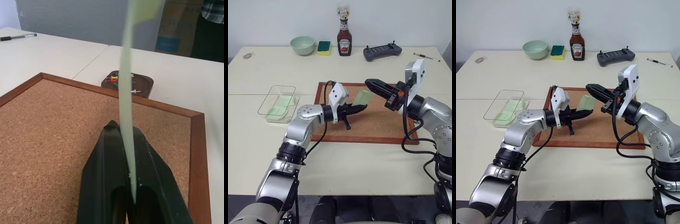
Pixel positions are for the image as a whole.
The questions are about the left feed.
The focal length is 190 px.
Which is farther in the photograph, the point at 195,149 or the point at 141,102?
the point at 141,102

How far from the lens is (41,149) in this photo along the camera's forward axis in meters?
0.20

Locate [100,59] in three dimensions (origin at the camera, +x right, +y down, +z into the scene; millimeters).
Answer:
(-30, -131, 459)

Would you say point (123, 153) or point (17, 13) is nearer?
point (123, 153)

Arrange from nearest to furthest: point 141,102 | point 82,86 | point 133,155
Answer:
point 133,155 → point 141,102 → point 82,86

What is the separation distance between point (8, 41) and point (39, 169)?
1.642 feet

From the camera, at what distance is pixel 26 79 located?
34.6 centimetres

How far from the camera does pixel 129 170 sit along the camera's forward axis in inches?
2.45

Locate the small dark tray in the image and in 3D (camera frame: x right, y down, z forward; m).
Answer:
[143,84], at (0.059, -0.052, 0.348)

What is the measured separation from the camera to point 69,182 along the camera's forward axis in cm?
17.1

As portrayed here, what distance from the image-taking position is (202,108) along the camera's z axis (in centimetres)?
30.5

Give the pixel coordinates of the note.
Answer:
(124,88)

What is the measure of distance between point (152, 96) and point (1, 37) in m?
0.49

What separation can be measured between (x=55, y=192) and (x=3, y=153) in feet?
0.25

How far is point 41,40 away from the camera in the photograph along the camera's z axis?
1.832ft

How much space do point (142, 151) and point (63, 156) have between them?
5.71 inches

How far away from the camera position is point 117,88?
326mm

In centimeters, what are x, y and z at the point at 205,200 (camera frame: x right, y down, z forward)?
(8.5, 8.1, 16.8)

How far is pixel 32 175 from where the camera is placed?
0.17m
